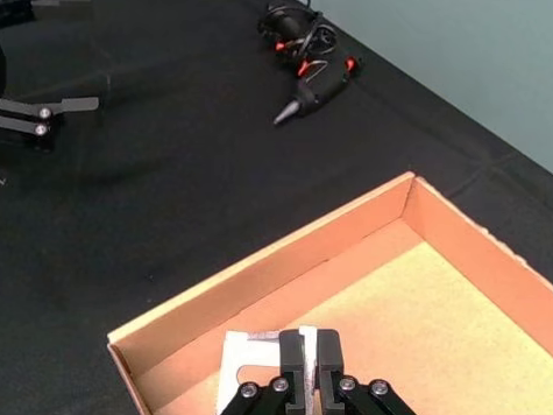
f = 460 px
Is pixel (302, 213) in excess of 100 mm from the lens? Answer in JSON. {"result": true}
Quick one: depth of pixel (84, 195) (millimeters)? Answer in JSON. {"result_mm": 319}
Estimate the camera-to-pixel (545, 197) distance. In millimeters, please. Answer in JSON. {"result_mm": 337}
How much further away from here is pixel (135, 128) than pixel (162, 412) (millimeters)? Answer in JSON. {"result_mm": 139}
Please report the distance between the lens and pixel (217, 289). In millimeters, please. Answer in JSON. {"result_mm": 237}
